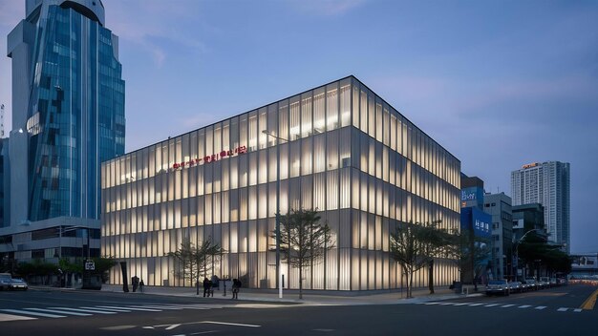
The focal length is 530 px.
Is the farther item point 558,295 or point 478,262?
point 478,262

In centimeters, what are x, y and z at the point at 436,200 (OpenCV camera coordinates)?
(1810, 435, 7044)

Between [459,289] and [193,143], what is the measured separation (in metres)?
35.1

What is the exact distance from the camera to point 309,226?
42219mm

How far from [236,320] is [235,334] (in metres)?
5.11

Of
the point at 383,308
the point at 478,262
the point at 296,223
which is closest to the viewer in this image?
the point at 383,308

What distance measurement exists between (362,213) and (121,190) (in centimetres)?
4405

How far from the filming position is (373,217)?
51.0 meters

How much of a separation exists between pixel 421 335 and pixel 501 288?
3535 cm

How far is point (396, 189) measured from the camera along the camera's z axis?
2237 inches

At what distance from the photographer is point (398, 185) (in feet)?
189

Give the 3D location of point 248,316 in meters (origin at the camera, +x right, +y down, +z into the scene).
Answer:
(-2.21, 6.56, 23.55)

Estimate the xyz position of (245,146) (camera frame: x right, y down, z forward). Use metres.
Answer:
(-5.86, -2.33, 57.91)

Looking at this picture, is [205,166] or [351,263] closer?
[351,263]

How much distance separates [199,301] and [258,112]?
24184 mm

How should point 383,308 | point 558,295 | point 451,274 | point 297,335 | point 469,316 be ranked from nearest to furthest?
point 297,335, point 469,316, point 383,308, point 558,295, point 451,274

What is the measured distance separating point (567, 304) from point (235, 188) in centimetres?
3454

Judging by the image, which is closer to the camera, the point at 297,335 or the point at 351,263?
the point at 297,335

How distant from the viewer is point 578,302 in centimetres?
3903

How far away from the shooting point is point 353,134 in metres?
47.6

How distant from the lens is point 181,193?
6681cm

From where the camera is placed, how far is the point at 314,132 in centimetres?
5041

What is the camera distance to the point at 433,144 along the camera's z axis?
70562 millimetres
